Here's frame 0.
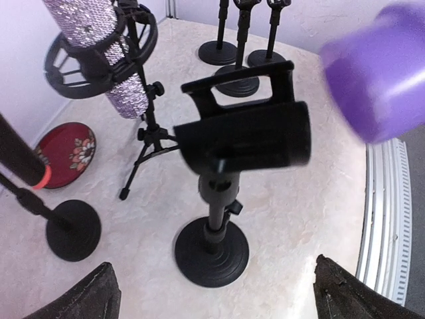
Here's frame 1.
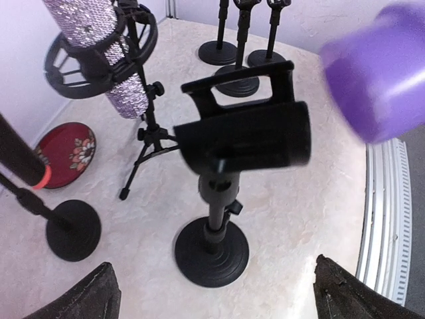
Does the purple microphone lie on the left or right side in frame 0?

Left

